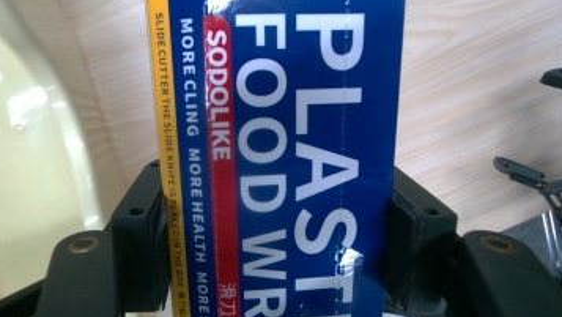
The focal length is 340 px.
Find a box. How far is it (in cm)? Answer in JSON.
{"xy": [276, 41], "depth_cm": 7.1}
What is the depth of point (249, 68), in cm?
7.2
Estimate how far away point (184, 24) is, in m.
0.069
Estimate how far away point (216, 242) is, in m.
0.081
